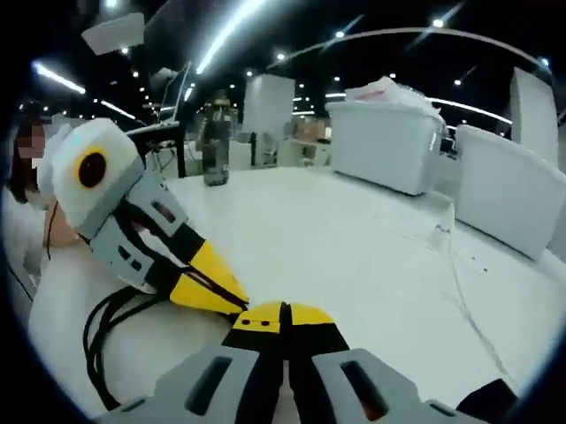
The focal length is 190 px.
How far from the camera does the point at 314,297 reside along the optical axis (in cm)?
15.3

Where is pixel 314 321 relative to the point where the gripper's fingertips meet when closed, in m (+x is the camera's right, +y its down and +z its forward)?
(0.000, -0.001, -0.046)

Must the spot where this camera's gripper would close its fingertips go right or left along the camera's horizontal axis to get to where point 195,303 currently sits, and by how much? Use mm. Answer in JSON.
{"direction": "left", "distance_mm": 71}

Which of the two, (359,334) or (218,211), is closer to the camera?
(359,334)

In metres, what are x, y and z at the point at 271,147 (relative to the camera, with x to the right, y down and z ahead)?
(-0.524, -1.707, 4.652)

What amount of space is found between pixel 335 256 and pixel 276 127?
16.818 ft

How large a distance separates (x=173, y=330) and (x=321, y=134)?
4.415 meters

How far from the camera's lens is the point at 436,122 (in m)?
0.370

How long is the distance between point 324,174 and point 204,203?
44.7 cm

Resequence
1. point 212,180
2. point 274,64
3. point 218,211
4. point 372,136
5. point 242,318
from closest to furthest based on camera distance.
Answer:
1. point 242,318
2. point 218,211
3. point 212,180
4. point 372,136
5. point 274,64

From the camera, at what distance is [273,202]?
363mm

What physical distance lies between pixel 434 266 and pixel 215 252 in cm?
25.7

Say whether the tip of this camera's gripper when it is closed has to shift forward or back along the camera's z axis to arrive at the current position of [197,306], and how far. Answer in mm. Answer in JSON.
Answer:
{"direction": "back", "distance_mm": 32}

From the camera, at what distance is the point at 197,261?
0.359 ft

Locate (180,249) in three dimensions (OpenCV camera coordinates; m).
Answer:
(-0.077, 0.026, 0.113)

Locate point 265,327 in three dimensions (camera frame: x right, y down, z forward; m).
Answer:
(-0.011, 0.051, 0.071)

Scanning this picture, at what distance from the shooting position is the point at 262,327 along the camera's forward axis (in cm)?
7.1

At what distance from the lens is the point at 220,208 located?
32.1 centimetres

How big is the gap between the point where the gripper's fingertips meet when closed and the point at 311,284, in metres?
0.043

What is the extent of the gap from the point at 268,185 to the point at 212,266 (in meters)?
0.372

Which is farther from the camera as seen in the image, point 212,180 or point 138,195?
point 212,180

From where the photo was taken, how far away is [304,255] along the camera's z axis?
0.211 metres

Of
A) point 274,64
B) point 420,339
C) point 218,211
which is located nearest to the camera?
point 420,339

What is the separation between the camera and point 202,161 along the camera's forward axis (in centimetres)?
43.1

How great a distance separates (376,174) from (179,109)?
0.739 m

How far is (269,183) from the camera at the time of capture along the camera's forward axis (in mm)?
498

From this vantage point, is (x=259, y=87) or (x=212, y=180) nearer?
(x=212, y=180)
